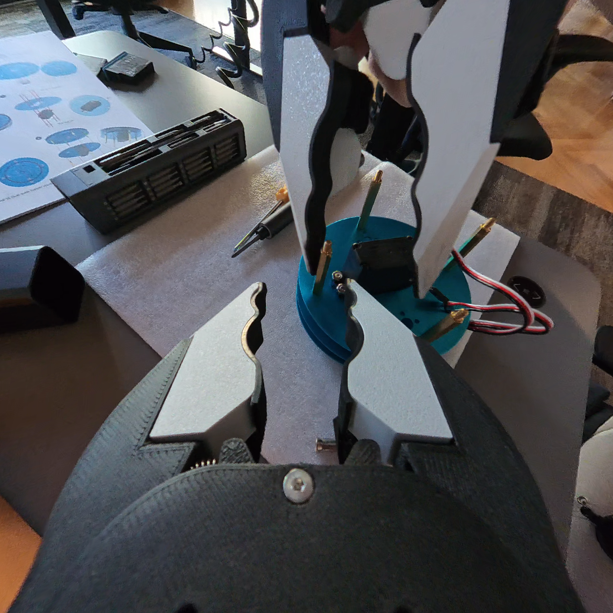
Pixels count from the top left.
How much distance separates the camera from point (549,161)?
around 65.5in
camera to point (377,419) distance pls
around 2.6in
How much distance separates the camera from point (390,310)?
around 6.7in
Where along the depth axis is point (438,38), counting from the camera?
around 3.1in
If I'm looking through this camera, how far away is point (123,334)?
around 7.4in
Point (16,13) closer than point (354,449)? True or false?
false
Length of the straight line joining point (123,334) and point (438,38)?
around 9.1in
